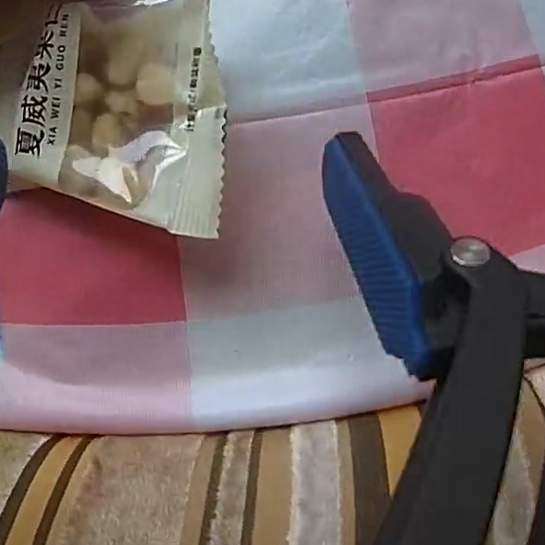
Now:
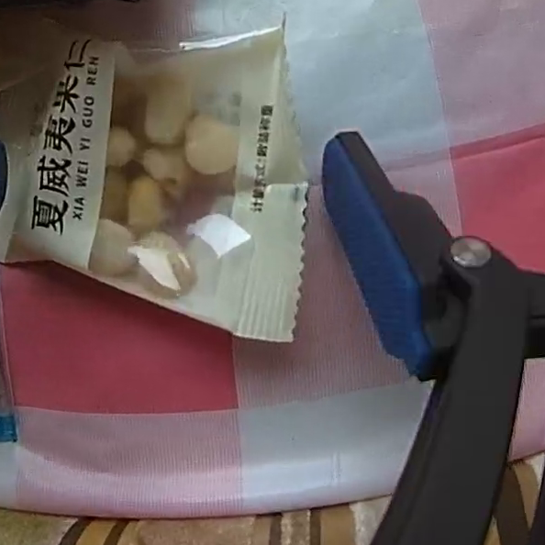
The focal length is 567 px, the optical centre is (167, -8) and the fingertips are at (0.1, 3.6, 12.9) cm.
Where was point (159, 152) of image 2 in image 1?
[117, 92]
